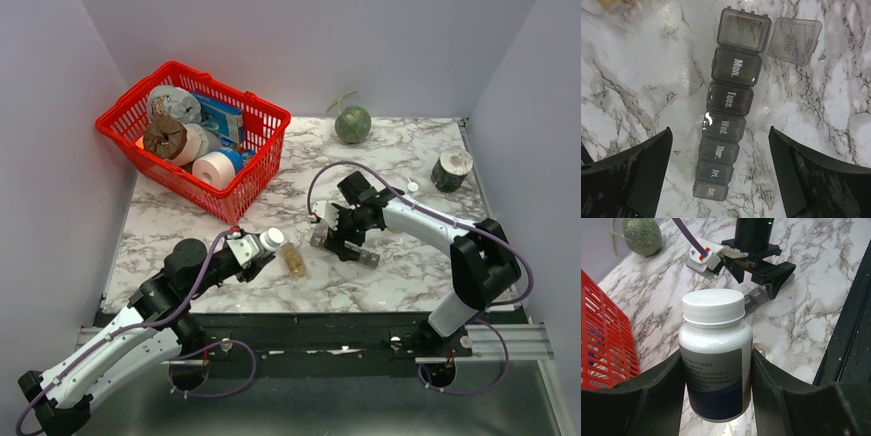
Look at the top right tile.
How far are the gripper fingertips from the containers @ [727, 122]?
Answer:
2.0 centimeters
